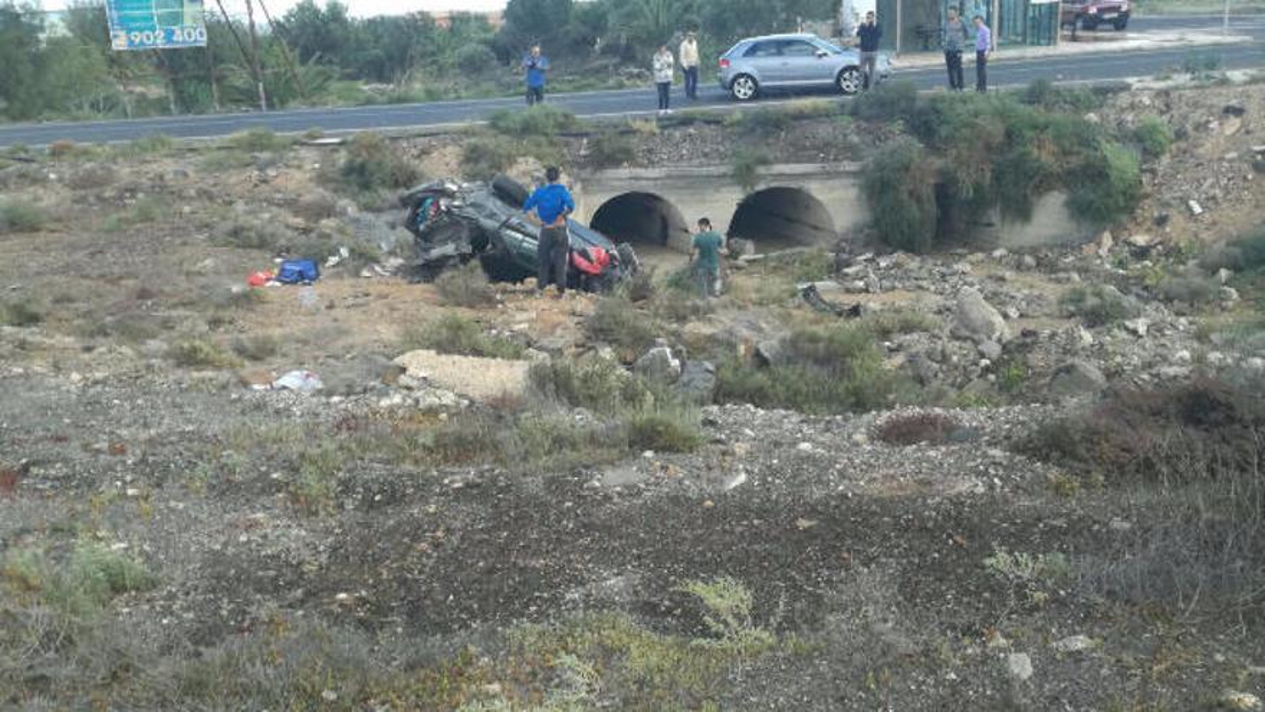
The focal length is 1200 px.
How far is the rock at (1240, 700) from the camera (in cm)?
517.6
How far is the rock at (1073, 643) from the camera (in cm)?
566.0
